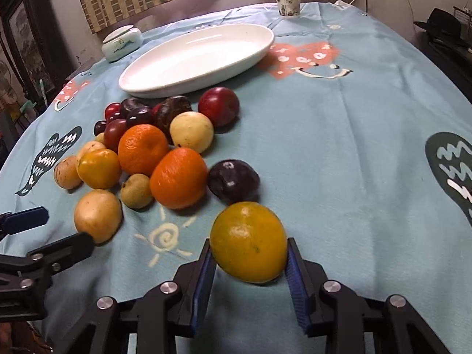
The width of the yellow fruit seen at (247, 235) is 3.7 cm.
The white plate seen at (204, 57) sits 32.4 cm from the camera.
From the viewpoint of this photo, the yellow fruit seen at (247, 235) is 9.7 cm away.
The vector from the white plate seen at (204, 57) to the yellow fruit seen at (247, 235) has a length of 33.9 cm.
